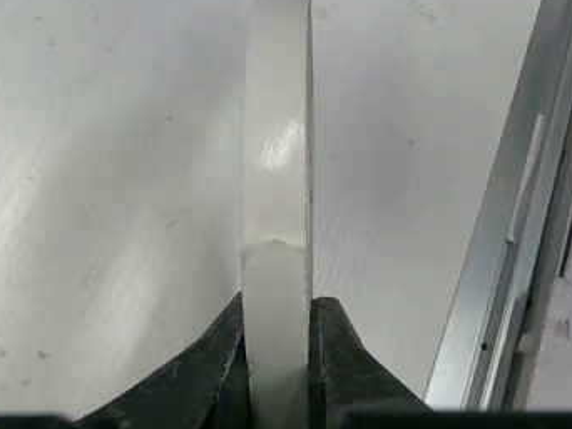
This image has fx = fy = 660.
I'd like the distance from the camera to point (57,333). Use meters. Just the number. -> 0.215
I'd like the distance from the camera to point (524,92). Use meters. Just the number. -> 0.314
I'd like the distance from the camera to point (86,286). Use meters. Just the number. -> 0.222
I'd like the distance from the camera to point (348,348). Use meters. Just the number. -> 0.107
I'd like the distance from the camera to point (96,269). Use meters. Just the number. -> 0.224
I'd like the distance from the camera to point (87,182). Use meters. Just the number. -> 0.232
